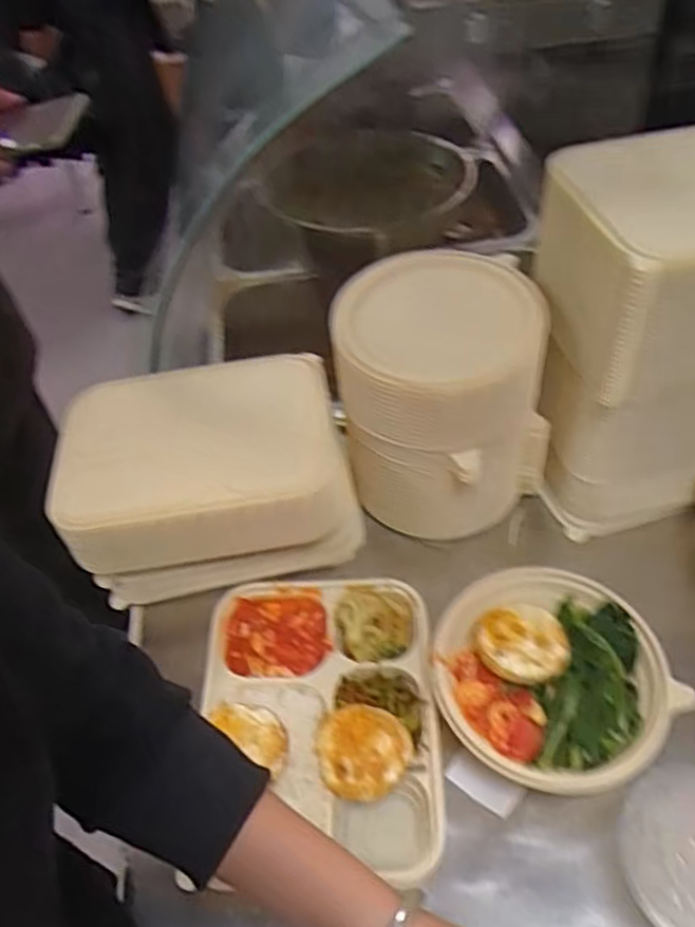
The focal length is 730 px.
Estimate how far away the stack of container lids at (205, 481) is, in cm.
70.4
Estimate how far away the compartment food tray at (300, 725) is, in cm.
59.6
